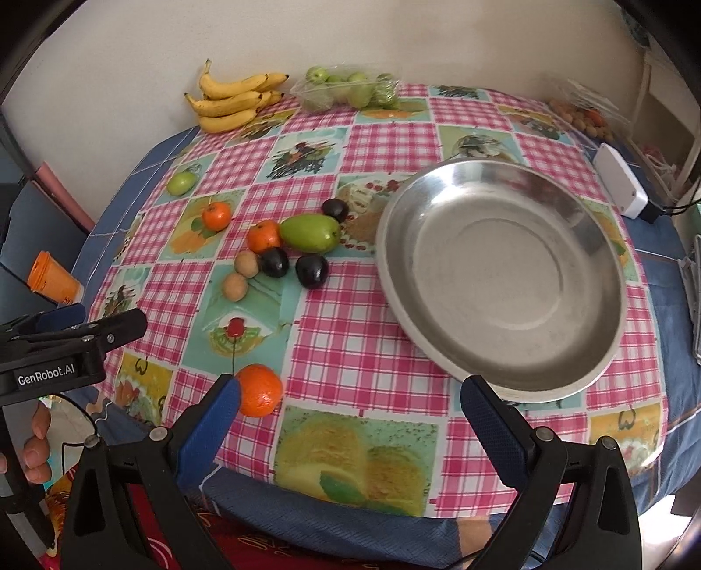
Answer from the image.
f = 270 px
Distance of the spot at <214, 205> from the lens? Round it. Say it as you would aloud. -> Twenty-seven centimetres.
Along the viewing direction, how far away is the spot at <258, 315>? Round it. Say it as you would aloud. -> Twenty-three centimetres.
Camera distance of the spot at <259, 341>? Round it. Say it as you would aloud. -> Twenty-two centimetres.
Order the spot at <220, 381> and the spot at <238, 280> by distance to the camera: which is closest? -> The spot at <220, 381>.
